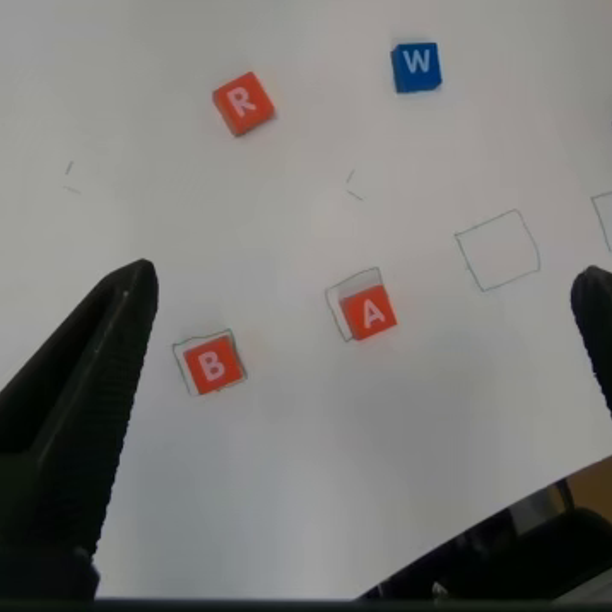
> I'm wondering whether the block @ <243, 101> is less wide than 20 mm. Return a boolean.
False
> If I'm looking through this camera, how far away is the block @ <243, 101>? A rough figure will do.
About 357 mm
